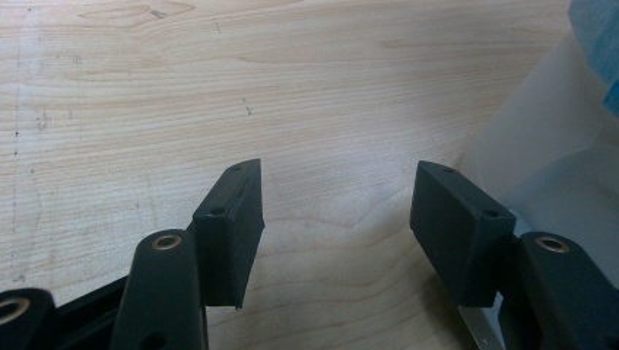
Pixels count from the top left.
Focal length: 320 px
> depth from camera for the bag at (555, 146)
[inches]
It's about 3.7 in away.
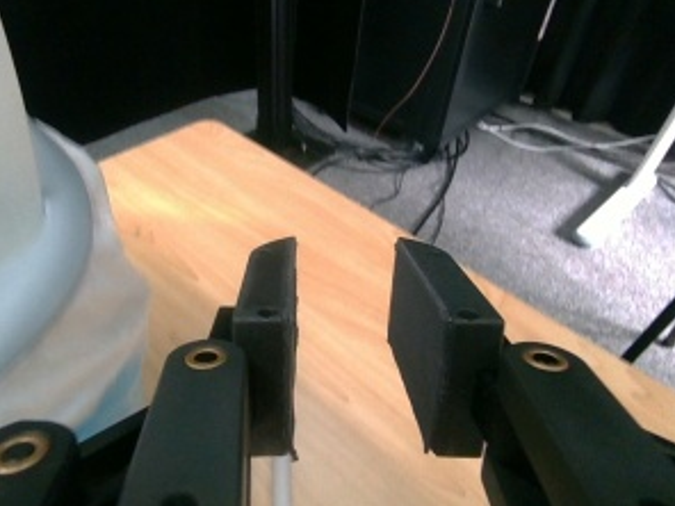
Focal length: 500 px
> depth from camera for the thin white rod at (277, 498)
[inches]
It's about 12.2 in away.
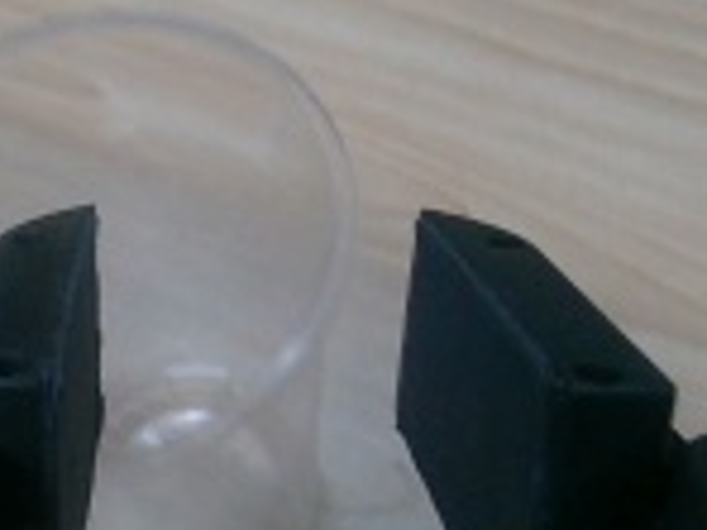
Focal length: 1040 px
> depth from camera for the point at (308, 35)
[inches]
It's about 10.6 in away.
